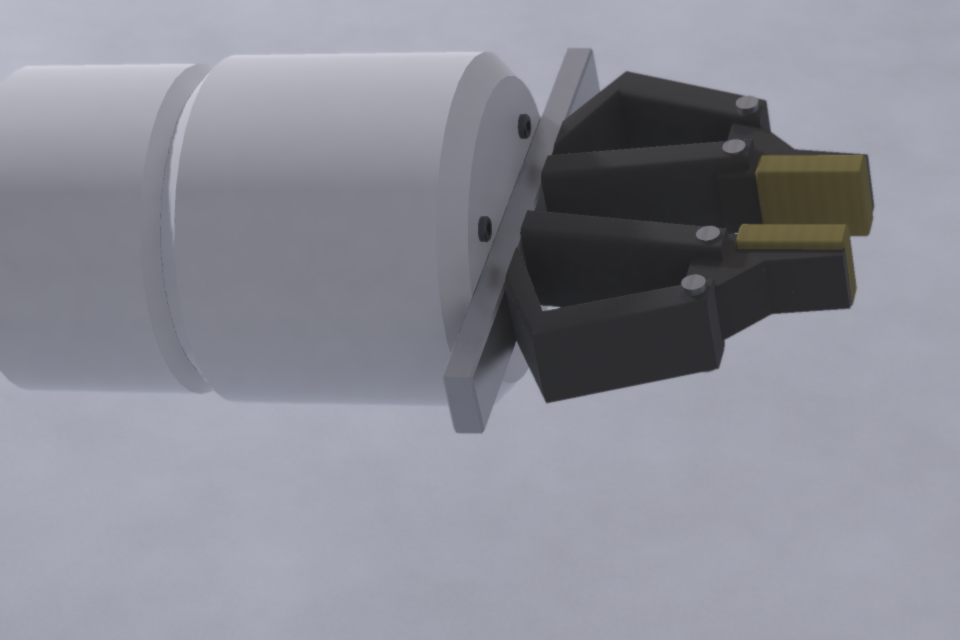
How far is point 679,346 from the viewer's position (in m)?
0.600

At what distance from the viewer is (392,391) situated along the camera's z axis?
2.065 ft

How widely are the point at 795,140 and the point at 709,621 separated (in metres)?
0.242

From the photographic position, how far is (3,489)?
0.845 meters

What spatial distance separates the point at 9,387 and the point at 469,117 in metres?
0.303

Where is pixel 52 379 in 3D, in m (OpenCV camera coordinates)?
(-0.086, 0.012, 0.652)

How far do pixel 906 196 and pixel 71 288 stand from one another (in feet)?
1.330

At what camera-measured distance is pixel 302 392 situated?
636 mm

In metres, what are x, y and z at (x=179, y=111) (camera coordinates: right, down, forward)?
(-0.059, -0.041, 0.635)

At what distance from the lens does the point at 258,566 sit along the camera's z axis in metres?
0.820

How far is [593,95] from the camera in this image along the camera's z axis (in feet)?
2.206

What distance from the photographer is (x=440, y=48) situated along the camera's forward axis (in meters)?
1.049

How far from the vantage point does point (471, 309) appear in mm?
608

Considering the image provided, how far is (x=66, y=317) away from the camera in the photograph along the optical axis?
2.082 ft

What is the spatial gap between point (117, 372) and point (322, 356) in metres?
0.047

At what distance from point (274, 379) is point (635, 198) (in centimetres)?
7.9

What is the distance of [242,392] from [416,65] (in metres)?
0.074

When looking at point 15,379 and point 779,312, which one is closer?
point 779,312

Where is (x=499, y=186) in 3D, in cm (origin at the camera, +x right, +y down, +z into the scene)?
(0.4, -2.6, 62.8)
